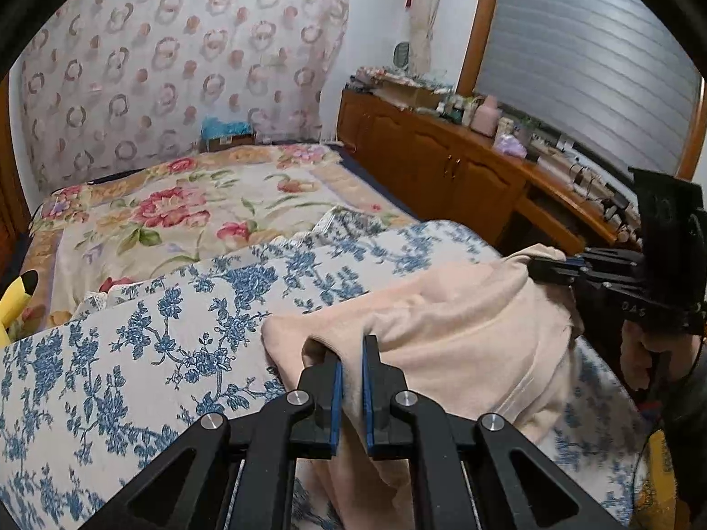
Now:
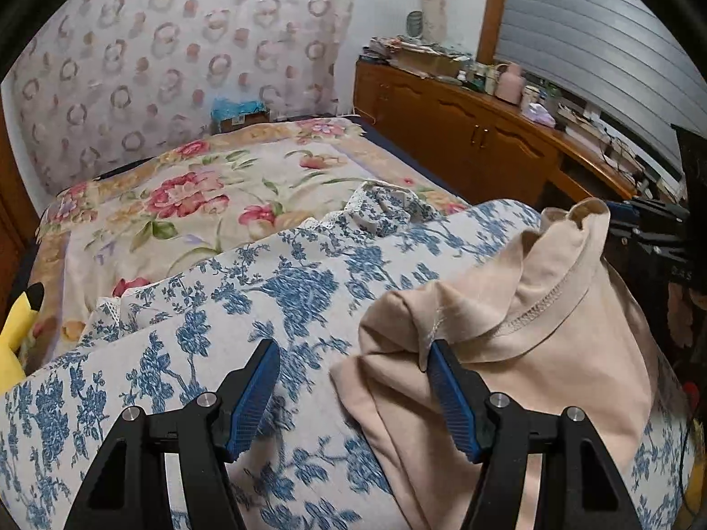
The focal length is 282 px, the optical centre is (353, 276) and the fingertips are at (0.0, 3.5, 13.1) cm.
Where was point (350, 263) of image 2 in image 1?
[289, 263]
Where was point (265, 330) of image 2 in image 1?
[221, 303]
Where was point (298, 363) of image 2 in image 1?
[240, 327]
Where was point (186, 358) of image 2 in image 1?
[163, 319]
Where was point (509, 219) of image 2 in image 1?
[438, 237]
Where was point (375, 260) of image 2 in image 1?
[309, 262]
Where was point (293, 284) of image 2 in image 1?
[245, 274]
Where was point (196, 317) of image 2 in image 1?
[173, 293]
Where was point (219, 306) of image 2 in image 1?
[190, 286]
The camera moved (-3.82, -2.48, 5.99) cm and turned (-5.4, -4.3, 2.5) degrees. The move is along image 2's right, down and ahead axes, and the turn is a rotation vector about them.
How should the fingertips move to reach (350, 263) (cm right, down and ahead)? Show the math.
Same point in image 1: (289, 263)
Lens distortion: small
With the camera's turn undone = (289, 263) rotated by (5.4, 4.3, -2.5) degrees = (309, 239)
Parallax in x = 309 - 350 = -41 px
Pixels from centre = 309 - 353 = -44 px
Depth = (focal length × move right - pixels from centre × move ahead) / parallax = (282 × (-3.82) - (-44) × 5.99) / (-41) = (-1077.24 - (-263.56)) / (-41) = -813.68 / (-41) = 19.8 cm
Right of the camera = (x - centre x) × depth / focal length = (350 - 353) × 19.8 / 282 = -0.2 cm
Down from the camera = (y - centre y) × depth / focal length = (263 - 276) × 19.8 / 282 = -0.9 cm
Offset = (right, down, depth) - fingertips = (-0.2, -0.9, 19.8) - (0.0, 3.5, 13.1) = (-0.2, -4.4, 6.7) cm
Between the fingers? no
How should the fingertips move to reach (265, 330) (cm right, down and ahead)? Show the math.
Same point in image 1: (221, 303)
Lens distortion: small
With the camera's turn undone = (221, 303) rotated by (5.4, 4.3, -2.5) degrees = (247, 281)
Parallax in y = 281 - 330 = -49 px
Pixels from centre = 281 - 276 = 5 px
Depth = (focal length × move down - pixels from centre × move ahead) / parallax = (282 × (-2.48) - 5 × 5.99) / (-49) = (-699.36 - 29.95) / (-49) = -729.31 / (-49) = 14.9 cm
Right of the camera ≈ -4.9 cm
Down from the camera ≈ 3.0 cm
Offset = (right, down, depth) - fingertips = (-4.9, 3.0, 14.9) - (0.0, 3.5, 13.1) = (-4.9, -0.5, 1.8) cm
Between the fingers? no
